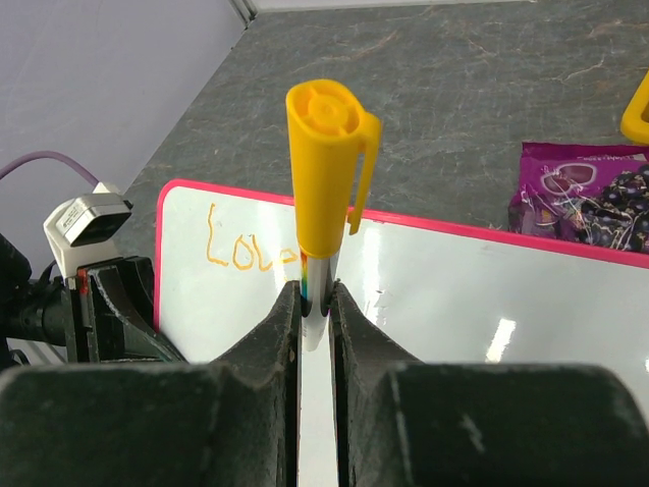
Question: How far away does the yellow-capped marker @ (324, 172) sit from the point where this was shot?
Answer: The picture puts the yellow-capped marker @ (324, 172) at a depth of 0.067 m.

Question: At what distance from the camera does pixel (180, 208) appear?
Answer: The estimated depth of pixel (180, 208) from the camera is 0.311 m.

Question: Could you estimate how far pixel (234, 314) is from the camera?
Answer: By my estimate, pixel (234, 314) is 0.291 m from the camera.

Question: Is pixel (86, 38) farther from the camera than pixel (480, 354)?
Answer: Yes.

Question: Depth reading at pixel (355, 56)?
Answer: The camera sees pixel (355, 56) at a depth of 0.605 m.

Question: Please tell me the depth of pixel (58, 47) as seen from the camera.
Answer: From the lens, pixel (58, 47) is about 0.616 m away.

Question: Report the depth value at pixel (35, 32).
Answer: The depth of pixel (35, 32) is 0.588 m.

